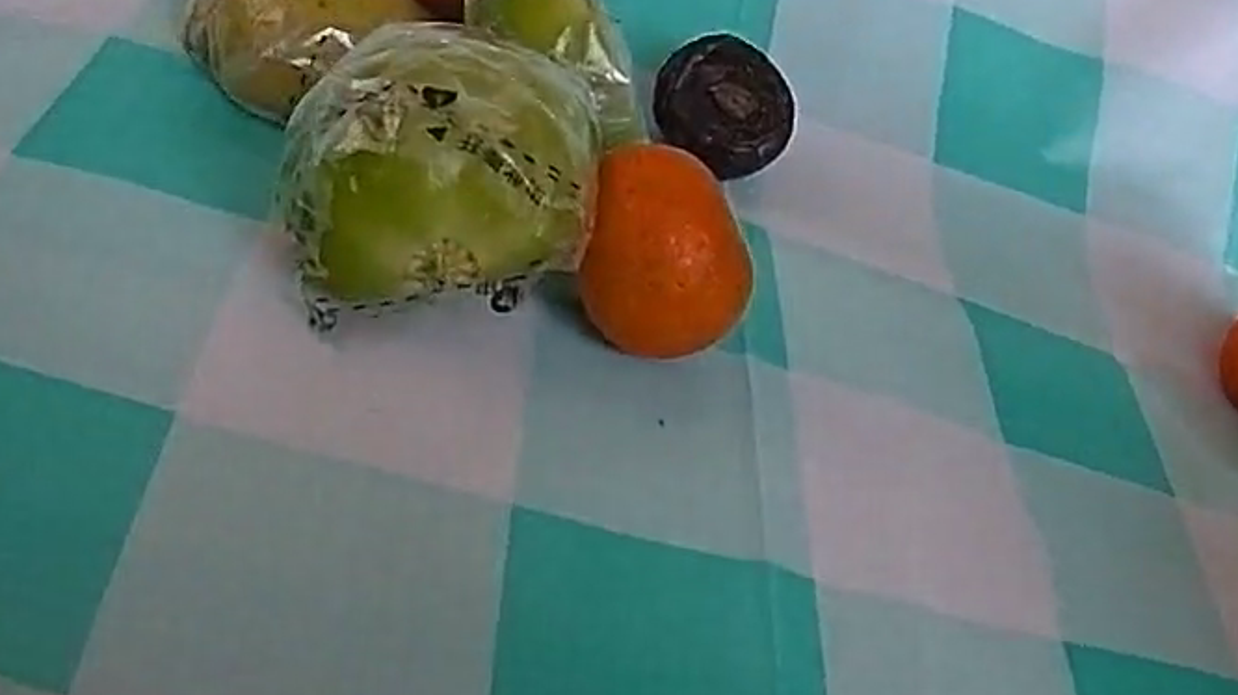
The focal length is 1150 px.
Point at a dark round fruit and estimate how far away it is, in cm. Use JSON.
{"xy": [718, 99], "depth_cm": 28.8}
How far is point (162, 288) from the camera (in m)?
0.20
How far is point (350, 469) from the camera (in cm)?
18.4
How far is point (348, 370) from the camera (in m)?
0.20
